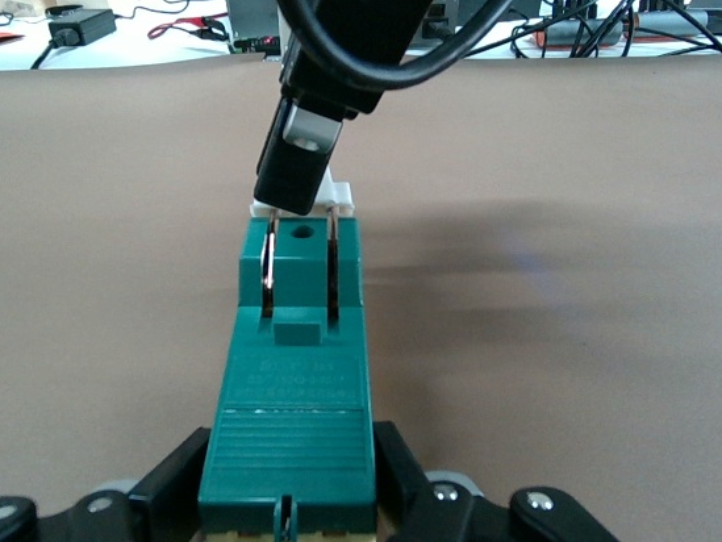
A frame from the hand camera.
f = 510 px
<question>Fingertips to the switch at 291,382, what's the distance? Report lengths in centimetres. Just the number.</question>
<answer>3.3</answer>
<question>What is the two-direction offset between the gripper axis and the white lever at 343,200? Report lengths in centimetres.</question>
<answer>1.7 to the right, 8.0 up</answer>
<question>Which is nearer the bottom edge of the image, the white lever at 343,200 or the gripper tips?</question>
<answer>the gripper tips</answer>
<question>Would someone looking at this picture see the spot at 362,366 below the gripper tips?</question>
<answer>no</answer>
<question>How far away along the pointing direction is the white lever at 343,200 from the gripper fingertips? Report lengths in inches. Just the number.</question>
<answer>1.6</answer>
